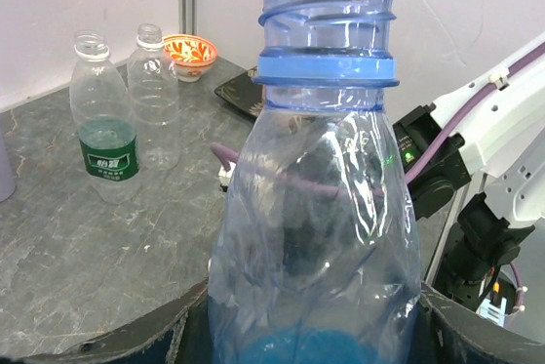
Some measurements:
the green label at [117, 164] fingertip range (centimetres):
43
